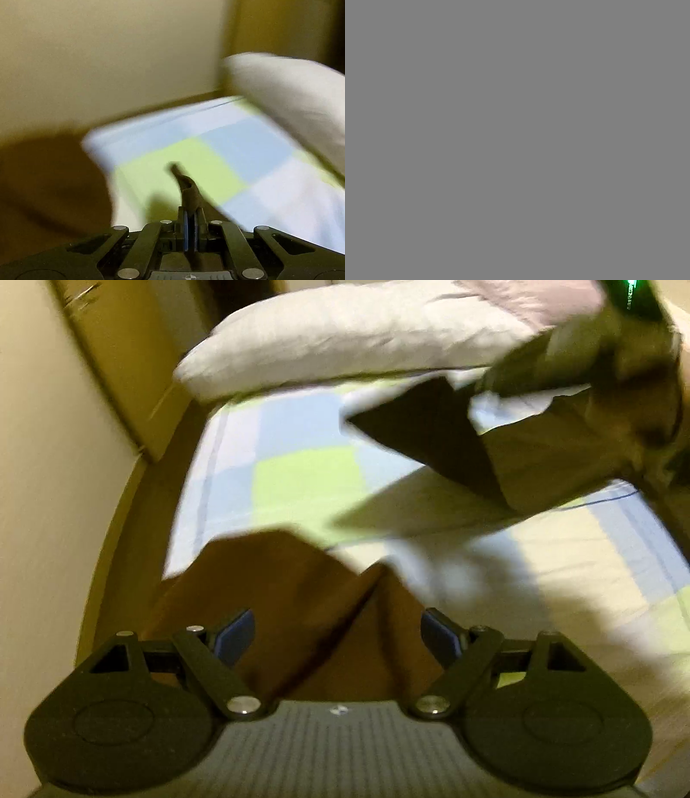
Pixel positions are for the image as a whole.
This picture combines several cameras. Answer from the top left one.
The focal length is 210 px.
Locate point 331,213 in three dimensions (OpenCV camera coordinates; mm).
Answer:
(216, 95, 224)

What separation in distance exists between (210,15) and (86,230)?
1164 mm

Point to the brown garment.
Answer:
(188, 189)

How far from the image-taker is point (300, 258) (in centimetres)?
5.5

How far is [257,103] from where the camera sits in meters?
0.405

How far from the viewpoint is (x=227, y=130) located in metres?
0.330

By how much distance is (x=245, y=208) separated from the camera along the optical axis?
229 mm

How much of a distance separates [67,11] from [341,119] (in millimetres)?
1044

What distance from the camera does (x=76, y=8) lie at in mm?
768

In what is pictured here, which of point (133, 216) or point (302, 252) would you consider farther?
point (133, 216)

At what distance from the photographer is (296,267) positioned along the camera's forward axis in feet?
0.169

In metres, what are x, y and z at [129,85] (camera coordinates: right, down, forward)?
(-0.233, -0.299, 1.128)

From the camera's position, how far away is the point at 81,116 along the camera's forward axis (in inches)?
44.00

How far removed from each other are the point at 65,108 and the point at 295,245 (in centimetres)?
118.0

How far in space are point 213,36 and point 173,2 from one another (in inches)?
12.41

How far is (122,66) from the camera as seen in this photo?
1.049 meters

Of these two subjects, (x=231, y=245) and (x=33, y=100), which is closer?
(x=231, y=245)

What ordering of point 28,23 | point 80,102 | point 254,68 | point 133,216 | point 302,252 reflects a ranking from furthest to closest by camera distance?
point 80,102
point 28,23
point 254,68
point 133,216
point 302,252

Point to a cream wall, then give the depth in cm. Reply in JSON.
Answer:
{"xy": [91, 51], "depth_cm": 93.2}
